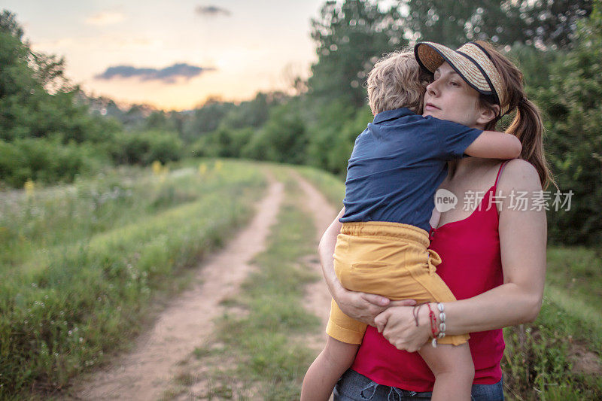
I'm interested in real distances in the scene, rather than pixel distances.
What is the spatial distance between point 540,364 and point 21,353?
12.4ft

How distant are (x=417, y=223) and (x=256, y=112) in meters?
69.9

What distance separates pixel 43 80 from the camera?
11.3 ft

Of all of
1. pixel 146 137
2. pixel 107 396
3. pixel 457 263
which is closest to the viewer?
pixel 457 263

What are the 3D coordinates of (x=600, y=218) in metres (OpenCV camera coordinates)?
(4.74, 0.29, 6.30)

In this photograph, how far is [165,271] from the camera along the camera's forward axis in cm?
568

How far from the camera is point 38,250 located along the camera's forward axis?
473cm

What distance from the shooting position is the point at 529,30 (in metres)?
11.0

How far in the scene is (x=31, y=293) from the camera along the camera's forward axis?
3510 millimetres

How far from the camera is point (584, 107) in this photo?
4934 millimetres

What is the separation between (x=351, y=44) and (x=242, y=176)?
401 inches

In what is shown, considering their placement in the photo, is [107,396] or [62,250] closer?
[107,396]

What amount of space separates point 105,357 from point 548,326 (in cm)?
370

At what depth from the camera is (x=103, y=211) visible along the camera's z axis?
7.46 meters

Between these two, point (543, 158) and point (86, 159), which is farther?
point (86, 159)

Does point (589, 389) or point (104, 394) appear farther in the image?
point (104, 394)

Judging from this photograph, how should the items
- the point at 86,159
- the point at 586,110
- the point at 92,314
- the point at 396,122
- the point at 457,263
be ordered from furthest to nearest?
1. the point at 86,159
2. the point at 586,110
3. the point at 92,314
4. the point at 396,122
5. the point at 457,263

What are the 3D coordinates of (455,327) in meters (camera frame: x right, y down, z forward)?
(0.52, 0.43, 1.33)

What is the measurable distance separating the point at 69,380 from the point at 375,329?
2.75 m

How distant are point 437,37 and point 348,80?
1340 cm

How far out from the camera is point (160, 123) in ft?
88.2

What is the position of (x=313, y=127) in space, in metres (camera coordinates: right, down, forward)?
(1.33, -7.80, 42.59)

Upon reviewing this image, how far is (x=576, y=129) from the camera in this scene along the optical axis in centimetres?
500
